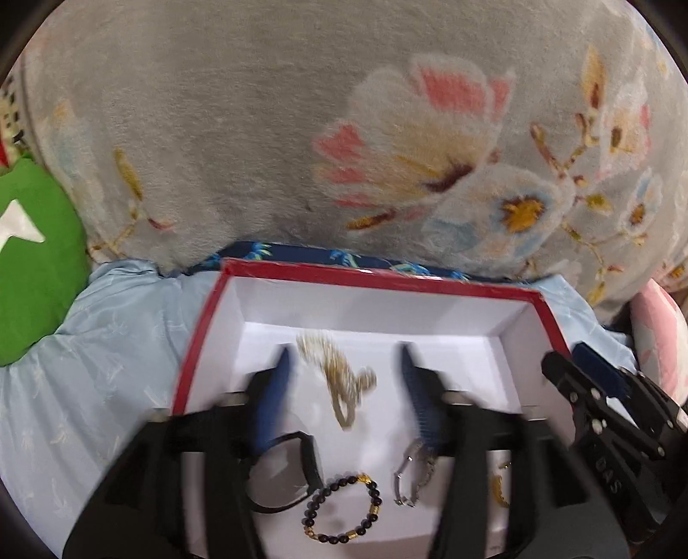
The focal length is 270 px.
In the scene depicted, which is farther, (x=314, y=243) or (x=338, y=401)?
(x=314, y=243)

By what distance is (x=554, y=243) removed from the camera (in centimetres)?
32.3

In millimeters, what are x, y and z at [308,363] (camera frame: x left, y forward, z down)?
(35, 248, 82)

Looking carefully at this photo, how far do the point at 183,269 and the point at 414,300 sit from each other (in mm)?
305

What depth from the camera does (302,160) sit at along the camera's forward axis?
23.0cm

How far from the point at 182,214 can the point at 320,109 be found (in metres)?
0.197

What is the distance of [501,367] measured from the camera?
0.266 metres

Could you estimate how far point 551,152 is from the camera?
20.2 cm

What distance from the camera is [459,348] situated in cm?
27.8

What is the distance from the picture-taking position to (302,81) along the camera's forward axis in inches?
6.58

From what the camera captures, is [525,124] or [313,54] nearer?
[313,54]

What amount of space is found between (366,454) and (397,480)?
0.123ft

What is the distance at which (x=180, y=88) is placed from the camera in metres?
0.154

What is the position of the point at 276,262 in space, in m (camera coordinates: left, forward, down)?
(0.056, 0.215, -0.014)

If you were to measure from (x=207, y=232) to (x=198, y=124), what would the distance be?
138 millimetres

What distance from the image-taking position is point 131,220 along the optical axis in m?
0.257

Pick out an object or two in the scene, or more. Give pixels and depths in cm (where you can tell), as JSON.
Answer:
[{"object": "silver chain", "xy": [413, 477]}, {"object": "grey floral blanket", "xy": [301, 129], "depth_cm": 20.3}, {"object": "black band", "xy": [284, 473]}, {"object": "dark bead bracelet", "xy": [344, 508]}, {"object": "green cushion", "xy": [35, 258]}, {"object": "pearl bracelet", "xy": [340, 383]}]

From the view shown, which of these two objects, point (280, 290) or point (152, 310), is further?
point (152, 310)
